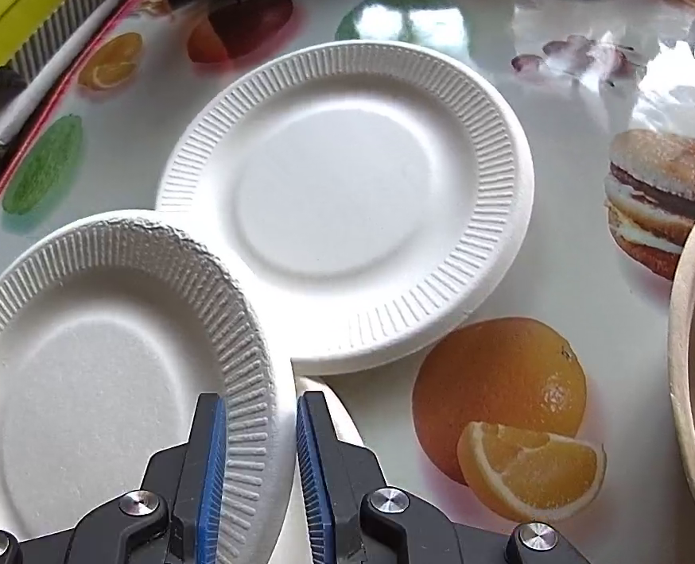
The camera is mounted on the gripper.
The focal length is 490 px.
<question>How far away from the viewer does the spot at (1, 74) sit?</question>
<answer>38cm.</answer>
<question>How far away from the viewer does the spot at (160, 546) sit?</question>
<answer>7cm.</answer>
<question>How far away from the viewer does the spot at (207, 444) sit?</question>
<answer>10cm.</answer>
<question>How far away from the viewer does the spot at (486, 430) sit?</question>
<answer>17cm.</answer>
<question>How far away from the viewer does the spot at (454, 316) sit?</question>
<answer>17cm.</answer>
